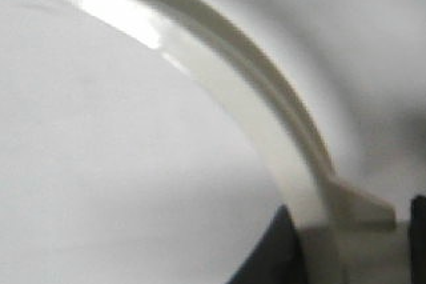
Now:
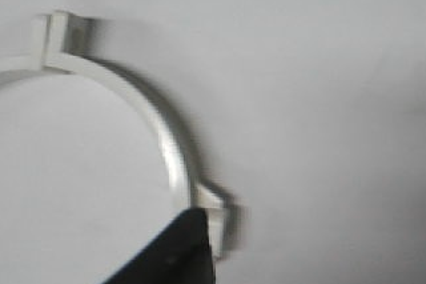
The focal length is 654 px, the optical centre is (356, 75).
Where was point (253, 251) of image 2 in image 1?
out of view
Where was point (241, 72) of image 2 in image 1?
out of view
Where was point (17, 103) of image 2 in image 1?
out of view
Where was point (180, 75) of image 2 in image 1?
out of view
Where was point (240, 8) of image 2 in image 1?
out of view
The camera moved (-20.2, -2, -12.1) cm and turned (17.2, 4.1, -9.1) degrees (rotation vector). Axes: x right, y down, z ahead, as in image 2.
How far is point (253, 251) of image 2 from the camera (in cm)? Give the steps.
In image 1: out of view, so can't triangulate
Estimated depth ≈ 24.9 cm
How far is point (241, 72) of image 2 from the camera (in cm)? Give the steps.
In image 1: out of view, so can't triangulate
Estimated depth ≈ 25.3 cm
